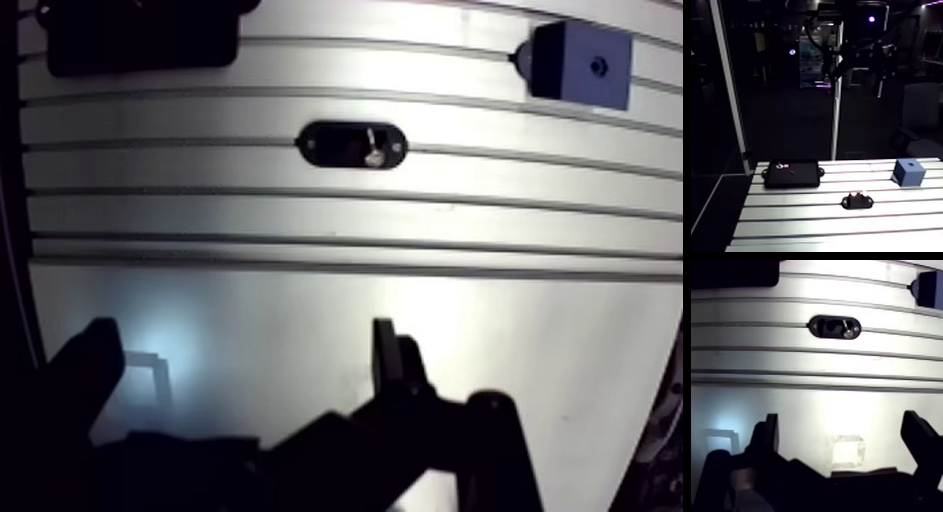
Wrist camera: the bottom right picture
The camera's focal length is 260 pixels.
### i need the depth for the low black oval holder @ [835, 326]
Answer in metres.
0.482 m

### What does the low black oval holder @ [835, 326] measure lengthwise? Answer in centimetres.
10.9 cm

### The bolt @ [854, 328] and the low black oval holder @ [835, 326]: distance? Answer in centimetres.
4.1 cm

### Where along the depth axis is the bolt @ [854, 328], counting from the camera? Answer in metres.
0.489 m

